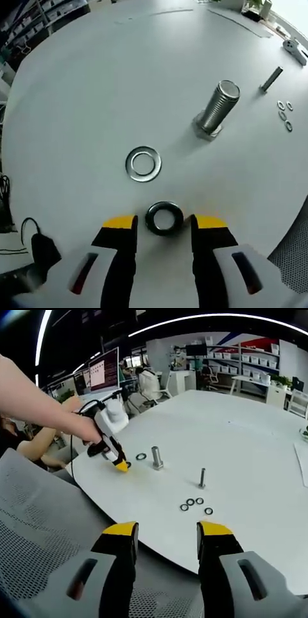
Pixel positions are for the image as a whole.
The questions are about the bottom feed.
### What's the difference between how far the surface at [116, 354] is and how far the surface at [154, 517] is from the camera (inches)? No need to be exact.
11 in more distance.

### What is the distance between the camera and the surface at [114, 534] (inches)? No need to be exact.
Depth: 3 in.

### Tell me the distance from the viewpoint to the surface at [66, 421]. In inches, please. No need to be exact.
Approximately 10 in.

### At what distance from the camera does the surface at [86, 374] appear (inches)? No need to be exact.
Roughly 130 in from the viewpoint.

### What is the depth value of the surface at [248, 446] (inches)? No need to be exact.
That's 15 in.

